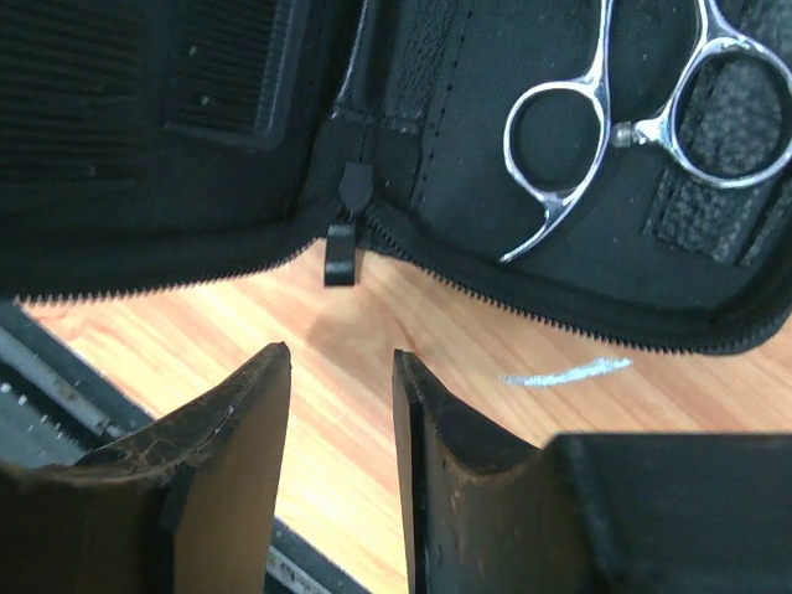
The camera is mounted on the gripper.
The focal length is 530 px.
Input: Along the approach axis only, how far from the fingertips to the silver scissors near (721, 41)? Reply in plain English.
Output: The forward offset of the silver scissors near (721, 41) from the gripper's fingertips along the gripper's axis is 2.9 centimetres.
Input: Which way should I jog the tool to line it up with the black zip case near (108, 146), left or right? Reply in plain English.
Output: Measured against the claw, the black zip case near (108, 146) lies left.
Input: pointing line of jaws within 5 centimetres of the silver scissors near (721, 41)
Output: No
